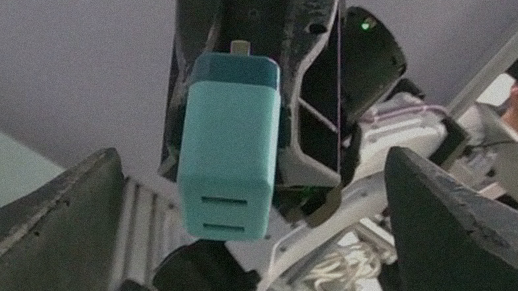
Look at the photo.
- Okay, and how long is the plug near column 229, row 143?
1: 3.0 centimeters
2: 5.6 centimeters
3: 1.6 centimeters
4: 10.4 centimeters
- 2
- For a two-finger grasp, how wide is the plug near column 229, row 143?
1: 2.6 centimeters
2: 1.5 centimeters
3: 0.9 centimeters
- 1
